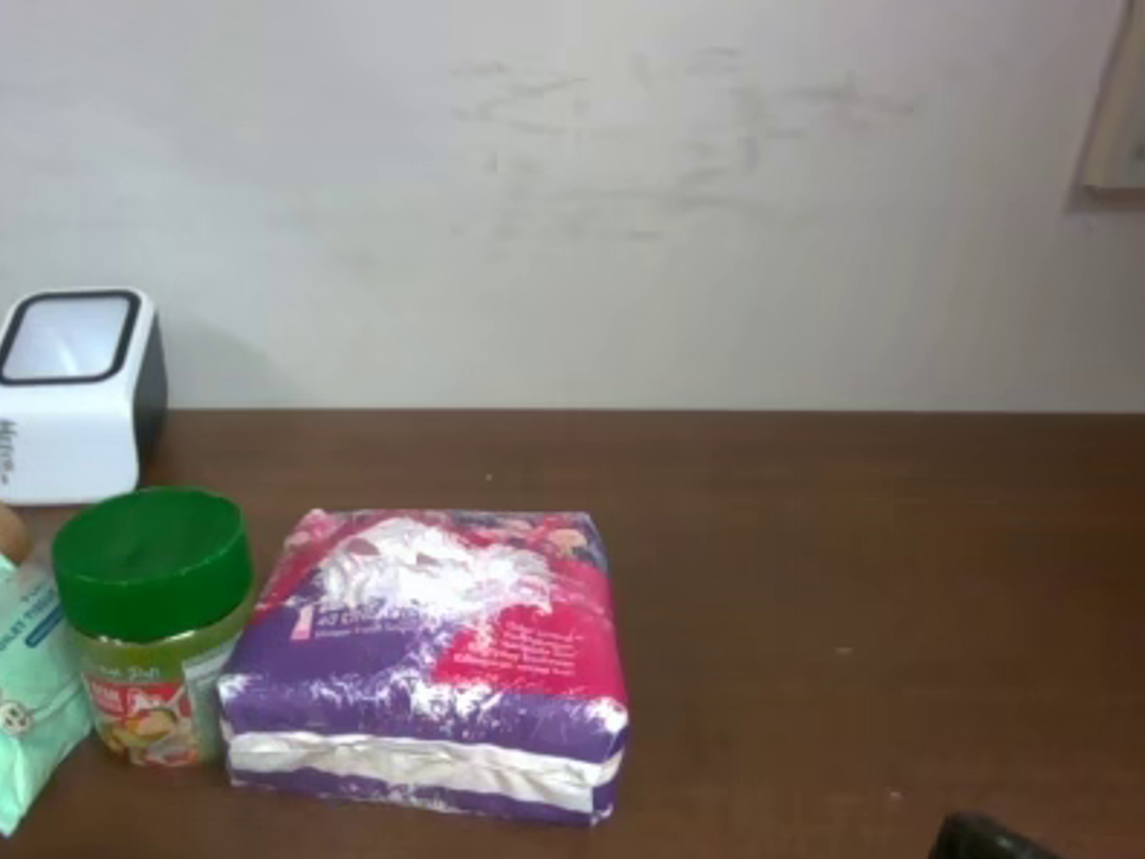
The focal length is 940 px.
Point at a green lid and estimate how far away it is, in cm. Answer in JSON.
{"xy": [151, 559], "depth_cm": 31.0}
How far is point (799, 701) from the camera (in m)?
0.372
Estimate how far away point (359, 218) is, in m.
0.578
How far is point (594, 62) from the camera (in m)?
0.527
